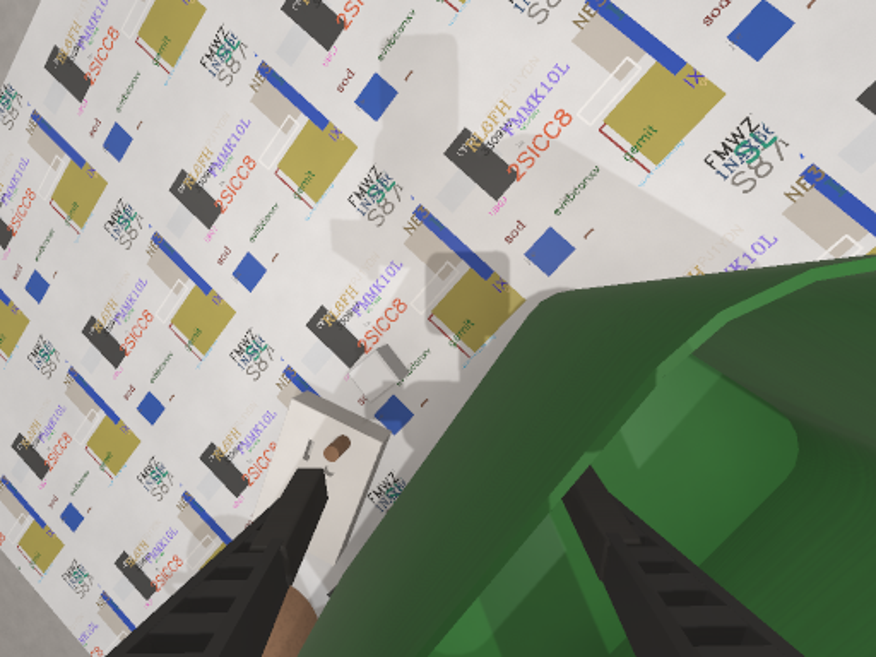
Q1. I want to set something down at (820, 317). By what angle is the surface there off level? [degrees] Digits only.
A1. 90

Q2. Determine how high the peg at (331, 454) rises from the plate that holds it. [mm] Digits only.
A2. 16

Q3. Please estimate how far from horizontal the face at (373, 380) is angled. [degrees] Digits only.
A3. 0

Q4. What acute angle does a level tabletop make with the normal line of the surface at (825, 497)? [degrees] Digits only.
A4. 0

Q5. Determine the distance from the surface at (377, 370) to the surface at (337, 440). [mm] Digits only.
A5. 54

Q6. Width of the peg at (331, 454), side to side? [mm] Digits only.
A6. 10

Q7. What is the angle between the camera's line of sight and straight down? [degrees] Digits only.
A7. 12

